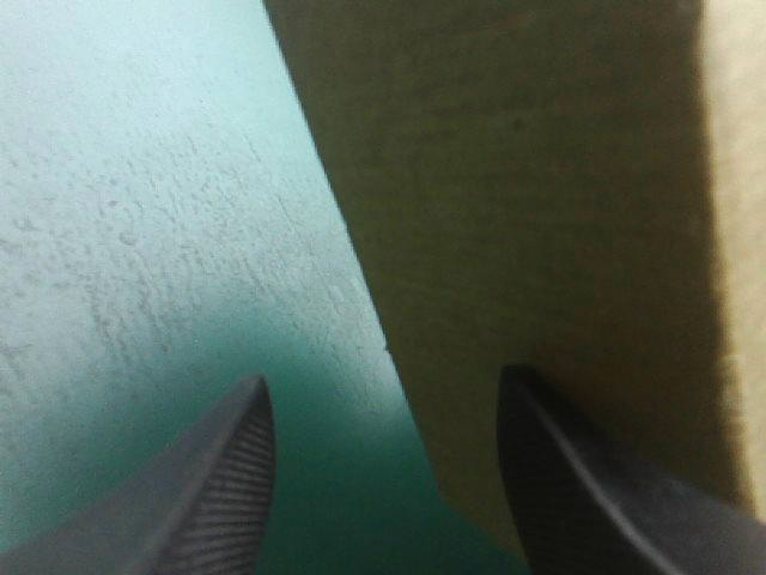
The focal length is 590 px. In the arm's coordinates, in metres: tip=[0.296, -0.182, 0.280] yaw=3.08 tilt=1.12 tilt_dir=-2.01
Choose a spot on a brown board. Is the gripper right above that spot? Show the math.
Brown board: pixel (514, 203)
Spot straight below the gripper: (386, 413)
Offset right in the picture ≈ -0.004 m
Offset up in the picture ≈ 0.022 m
Picture right, in the arm's axes = (cos(yaw), sin(yaw)) = (cos(3.08), sin(3.08)) = (-0.998, 0.062)
Picture up, in the arm's axes = (-sin(yaw), cos(yaw)) = (-0.062, -0.998)
Move = offset right · picture right + offset up · picture up = -0.004 · (-0.998, 0.062) + 0.022 · (-0.062, -0.998) = (0.003, -0.022) m
Target = tip + move = (0.296, -0.182) + (0.003, -0.022) = (0.299, -0.204) m
Distance to move = √(0.003² + (-0.022)²) = 0.022 m
Lined up (within 0.02 m)? 0.022 ≥ 0.02, so no
